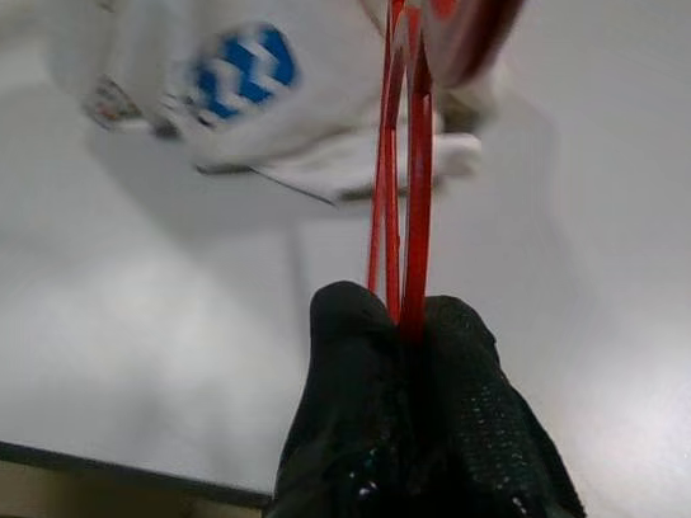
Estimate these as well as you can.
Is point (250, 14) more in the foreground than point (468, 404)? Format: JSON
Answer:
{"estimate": false}
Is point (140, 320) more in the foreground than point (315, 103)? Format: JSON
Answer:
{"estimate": true}
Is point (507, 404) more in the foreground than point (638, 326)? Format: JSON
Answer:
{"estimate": true}
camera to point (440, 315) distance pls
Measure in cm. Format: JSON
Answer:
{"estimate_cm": 8.3}
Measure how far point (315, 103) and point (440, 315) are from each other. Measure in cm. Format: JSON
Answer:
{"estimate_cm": 20.7}
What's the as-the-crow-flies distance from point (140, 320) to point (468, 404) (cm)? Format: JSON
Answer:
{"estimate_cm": 16.5}
